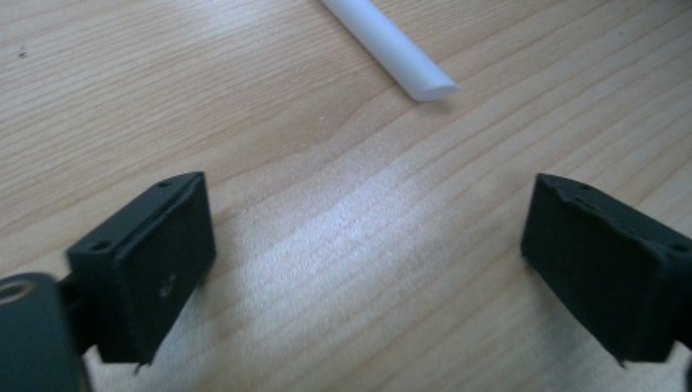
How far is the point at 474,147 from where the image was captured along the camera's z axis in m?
0.114

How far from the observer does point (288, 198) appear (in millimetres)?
106

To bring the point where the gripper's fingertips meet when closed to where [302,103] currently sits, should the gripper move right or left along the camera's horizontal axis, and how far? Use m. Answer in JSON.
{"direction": "left", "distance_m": 0.025}

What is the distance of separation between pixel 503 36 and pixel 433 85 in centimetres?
4.5

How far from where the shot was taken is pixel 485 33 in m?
0.135

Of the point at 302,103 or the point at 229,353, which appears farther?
the point at 302,103

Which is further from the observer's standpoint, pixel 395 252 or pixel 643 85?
pixel 643 85

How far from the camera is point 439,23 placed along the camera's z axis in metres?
0.136

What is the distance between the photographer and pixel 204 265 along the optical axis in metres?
0.089

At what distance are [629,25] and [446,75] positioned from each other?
0.085 metres

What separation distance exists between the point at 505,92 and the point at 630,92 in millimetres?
45

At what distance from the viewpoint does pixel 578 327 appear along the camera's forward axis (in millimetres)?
92

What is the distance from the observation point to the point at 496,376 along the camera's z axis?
0.286 ft

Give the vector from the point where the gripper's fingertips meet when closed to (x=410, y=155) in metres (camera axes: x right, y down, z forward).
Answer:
(0.011, -0.015, 0.001)

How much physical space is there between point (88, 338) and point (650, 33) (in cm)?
19.9

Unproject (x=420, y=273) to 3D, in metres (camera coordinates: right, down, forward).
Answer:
(0.020, 0.021, 0.097)

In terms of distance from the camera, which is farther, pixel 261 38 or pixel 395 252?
pixel 261 38

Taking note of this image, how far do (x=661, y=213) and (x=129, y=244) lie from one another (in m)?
0.140

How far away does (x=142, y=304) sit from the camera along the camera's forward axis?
0.208 feet

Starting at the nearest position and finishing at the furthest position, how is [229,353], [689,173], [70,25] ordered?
[229,353]
[689,173]
[70,25]

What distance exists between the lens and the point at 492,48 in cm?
13.2

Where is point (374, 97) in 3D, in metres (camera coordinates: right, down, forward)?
(0.010, -0.034, 0.121)

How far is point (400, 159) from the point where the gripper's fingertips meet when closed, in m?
0.015

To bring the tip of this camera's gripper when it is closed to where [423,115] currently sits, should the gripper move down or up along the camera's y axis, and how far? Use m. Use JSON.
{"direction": "up", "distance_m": 0.029}

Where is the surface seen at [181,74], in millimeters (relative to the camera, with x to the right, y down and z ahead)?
(-58, -43, 124)

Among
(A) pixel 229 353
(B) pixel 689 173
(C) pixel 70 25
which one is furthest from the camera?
(C) pixel 70 25

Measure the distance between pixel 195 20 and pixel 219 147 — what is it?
0.194ft
